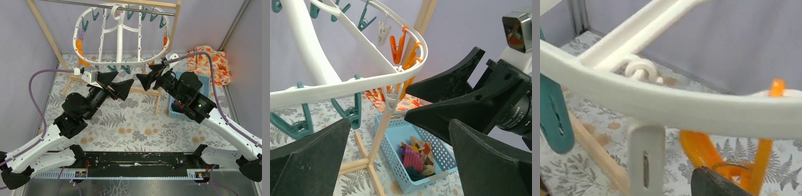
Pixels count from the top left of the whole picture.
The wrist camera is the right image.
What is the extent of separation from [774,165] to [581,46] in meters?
0.503

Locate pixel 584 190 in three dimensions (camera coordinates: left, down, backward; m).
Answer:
(0.137, 0.148, -0.591)

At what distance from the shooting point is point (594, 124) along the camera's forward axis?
0.702 meters

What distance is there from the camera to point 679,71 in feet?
2.714

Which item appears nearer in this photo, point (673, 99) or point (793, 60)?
point (673, 99)

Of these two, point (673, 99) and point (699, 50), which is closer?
point (673, 99)

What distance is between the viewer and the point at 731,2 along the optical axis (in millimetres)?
687

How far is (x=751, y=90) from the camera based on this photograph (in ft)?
2.502

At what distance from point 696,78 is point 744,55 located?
11.6 centimetres

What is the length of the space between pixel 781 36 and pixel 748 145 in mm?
185

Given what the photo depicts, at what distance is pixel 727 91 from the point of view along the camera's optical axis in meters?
0.791

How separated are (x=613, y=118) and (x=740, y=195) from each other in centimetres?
61.6

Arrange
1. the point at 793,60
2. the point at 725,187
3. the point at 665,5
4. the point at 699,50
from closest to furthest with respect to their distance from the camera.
the point at 725,187 → the point at 665,5 → the point at 793,60 → the point at 699,50

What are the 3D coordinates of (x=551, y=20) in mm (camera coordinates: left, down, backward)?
(283, -184, -894)

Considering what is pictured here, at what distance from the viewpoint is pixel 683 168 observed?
634 millimetres

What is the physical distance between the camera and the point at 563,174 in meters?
0.615

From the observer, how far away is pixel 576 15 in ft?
3.058
